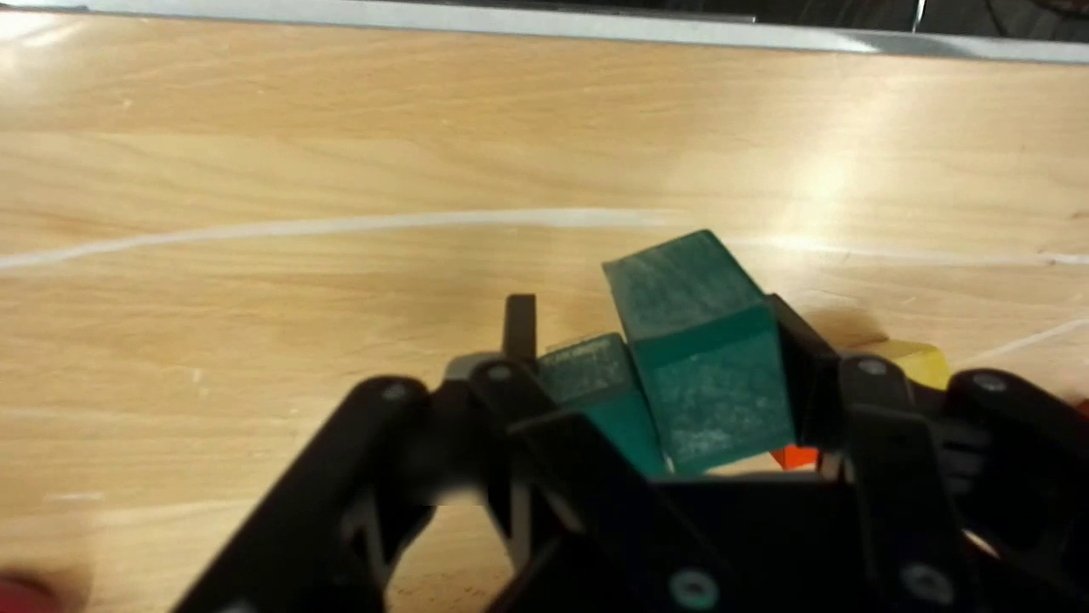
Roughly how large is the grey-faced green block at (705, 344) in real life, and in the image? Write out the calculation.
Real span ≈ 5.7 cm
Opposite edges: (672, 241), (742, 457)
Span in pixels = √((742 − 672)² + (457 − 241)²) = 227 px
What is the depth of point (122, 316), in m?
0.204
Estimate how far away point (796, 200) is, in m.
0.222
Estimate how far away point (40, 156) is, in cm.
18.7
